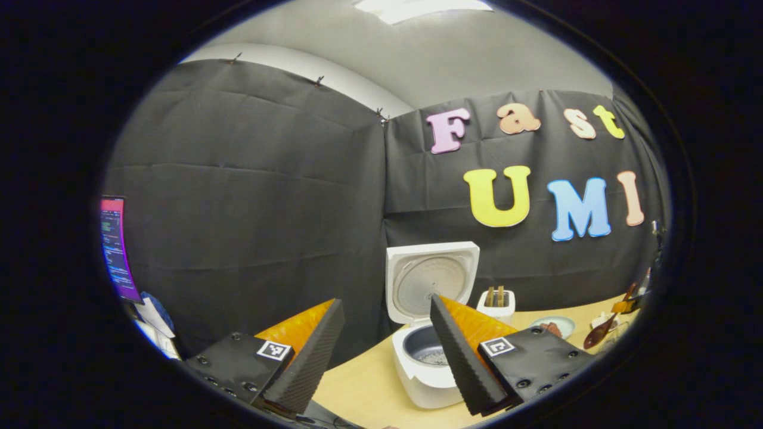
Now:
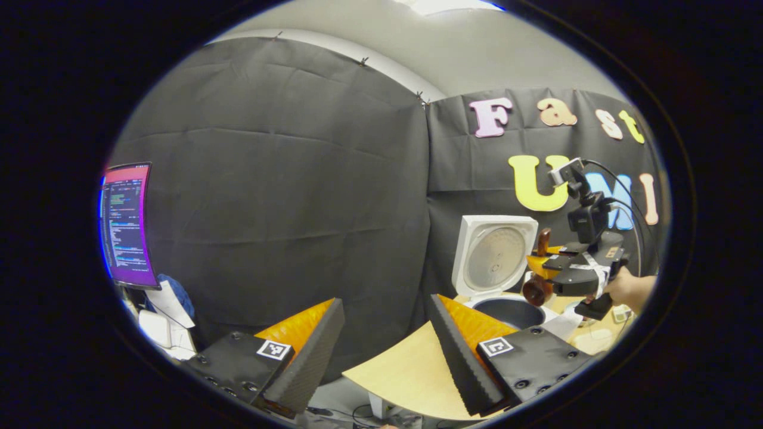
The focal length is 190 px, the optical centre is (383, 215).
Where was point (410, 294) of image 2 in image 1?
[373, 314]
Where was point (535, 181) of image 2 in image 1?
[492, 196]
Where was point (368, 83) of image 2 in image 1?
[322, 105]
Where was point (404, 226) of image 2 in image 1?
[359, 249]
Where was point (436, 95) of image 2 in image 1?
[399, 109]
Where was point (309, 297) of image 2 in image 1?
[270, 315]
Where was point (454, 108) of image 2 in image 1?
[411, 124]
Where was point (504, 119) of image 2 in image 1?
[461, 132]
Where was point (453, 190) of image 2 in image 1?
[409, 211]
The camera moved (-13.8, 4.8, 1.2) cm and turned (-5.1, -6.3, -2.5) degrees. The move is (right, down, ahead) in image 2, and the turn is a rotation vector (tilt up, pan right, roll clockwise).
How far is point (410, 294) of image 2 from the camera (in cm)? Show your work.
Same point in image 1: (373, 314)
Lens distortion: too large to triangulate
Depth by eye ≈ 104.9 cm
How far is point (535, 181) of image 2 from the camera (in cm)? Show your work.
Same point in image 1: (492, 196)
Lens distortion: too large to triangulate
Depth by eye ≈ 70.2 cm
